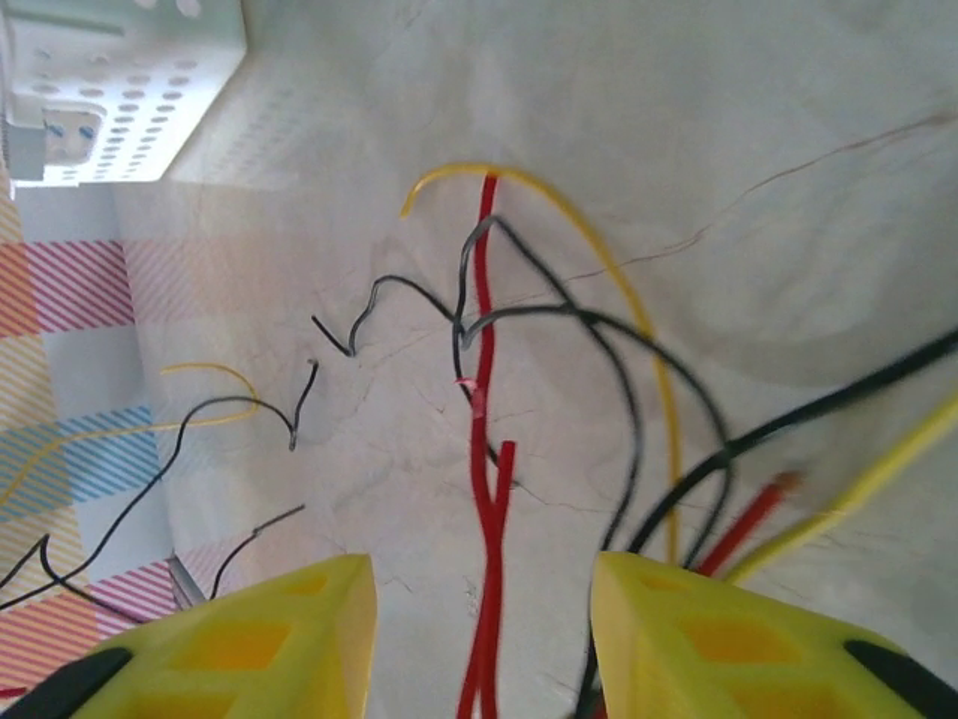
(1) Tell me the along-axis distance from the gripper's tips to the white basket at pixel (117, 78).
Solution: Something like 7.4in.
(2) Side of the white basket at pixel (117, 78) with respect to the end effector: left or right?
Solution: left
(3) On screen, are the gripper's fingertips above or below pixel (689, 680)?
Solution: The gripper's fingertips appear above pixel (689, 680) in the camera image.
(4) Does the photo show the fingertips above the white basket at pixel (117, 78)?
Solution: No.
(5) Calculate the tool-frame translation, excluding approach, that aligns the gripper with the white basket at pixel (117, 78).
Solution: Move 5.6in left and 2.8in up.
